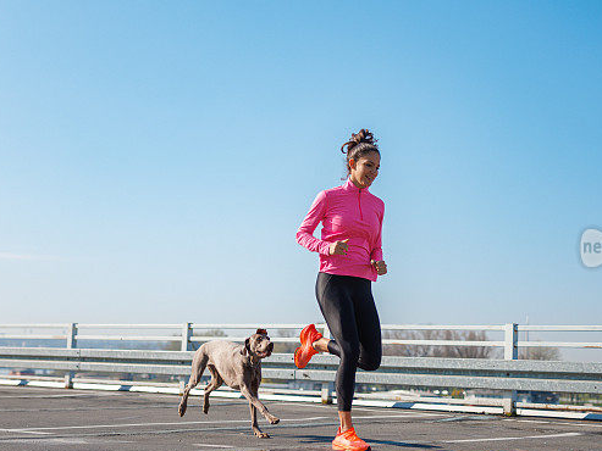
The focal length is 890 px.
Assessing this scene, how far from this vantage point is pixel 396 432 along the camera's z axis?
7979 millimetres

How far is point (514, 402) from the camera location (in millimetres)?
10686

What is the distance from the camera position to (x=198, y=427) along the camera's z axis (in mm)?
8079

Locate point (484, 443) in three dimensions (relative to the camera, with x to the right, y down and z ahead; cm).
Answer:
(147, 175, 705)

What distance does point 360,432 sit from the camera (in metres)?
7.92

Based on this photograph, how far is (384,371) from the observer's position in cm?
1222

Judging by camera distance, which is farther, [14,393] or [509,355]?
[14,393]

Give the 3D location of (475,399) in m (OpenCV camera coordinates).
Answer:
(2.20, 2.20, 11.12)

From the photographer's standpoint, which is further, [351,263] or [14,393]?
[14,393]

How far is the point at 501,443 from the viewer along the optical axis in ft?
23.2

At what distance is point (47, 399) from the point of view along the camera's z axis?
41.7ft

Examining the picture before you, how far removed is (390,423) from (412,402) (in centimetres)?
265

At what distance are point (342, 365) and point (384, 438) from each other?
1096 millimetres

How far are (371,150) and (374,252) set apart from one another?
789 millimetres

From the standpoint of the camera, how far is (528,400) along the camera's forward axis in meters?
10.7

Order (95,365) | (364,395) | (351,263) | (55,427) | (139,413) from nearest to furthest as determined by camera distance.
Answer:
(351,263) → (55,427) → (139,413) → (364,395) → (95,365)

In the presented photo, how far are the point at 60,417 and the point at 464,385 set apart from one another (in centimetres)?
487

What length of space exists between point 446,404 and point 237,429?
14.0 feet

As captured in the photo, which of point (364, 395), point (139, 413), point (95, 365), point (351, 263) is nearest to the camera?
point (351, 263)

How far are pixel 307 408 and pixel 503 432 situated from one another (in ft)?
11.9

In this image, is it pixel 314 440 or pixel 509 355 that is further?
pixel 509 355

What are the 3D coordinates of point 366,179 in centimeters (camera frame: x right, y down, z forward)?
(50, -35, 680)

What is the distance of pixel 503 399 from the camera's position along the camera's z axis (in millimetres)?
10774
